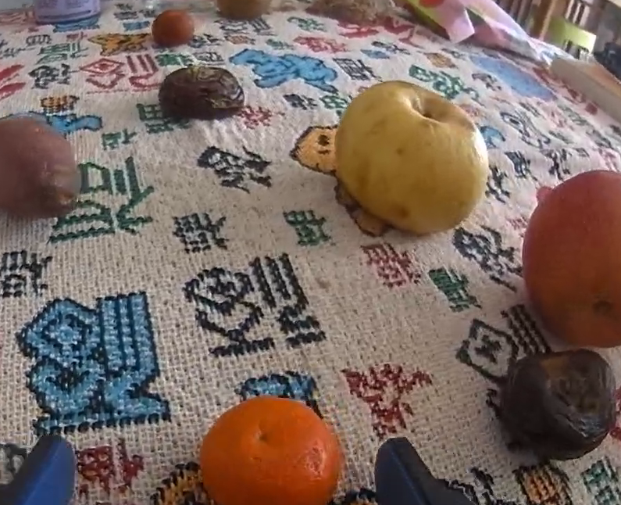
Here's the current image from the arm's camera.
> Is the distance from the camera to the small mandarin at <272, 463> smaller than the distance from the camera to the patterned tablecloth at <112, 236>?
yes
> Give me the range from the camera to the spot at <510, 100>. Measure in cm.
38.6 centimetres
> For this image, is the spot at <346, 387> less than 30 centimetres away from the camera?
yes
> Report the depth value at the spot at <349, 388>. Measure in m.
0.143 metres
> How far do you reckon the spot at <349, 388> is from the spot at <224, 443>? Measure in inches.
2.1 inches
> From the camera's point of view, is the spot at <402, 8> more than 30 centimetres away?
yes
